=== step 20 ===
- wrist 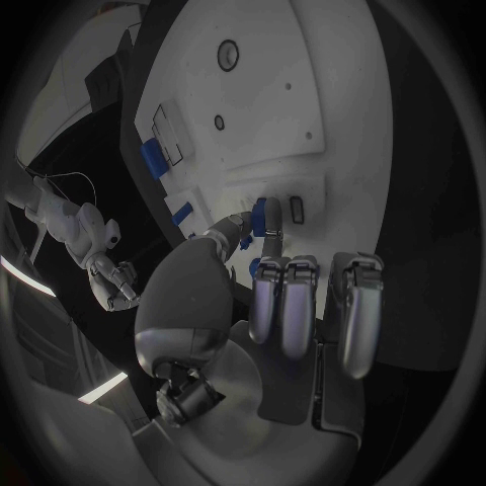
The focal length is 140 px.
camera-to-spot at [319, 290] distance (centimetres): 17.6
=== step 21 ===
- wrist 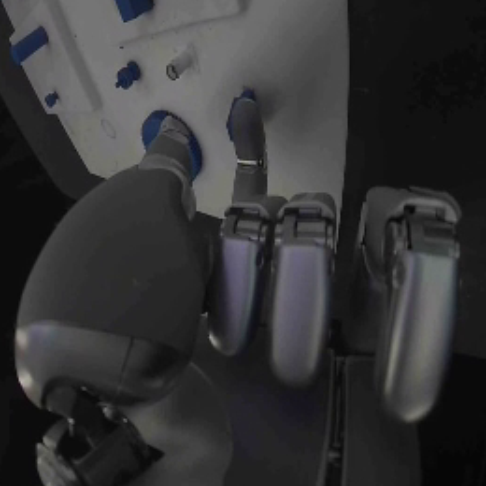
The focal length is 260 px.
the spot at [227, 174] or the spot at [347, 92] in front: spot at [347, 92]
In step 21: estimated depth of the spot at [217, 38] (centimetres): 12.6
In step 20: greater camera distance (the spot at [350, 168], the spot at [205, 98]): spot at [205, 98]
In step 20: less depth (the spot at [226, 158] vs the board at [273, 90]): board at [273, 90]
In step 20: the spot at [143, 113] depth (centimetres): 17.9
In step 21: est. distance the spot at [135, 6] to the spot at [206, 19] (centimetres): 4.2
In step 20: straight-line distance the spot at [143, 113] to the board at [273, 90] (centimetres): 27.2
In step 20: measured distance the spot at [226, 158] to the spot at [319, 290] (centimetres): 18.2
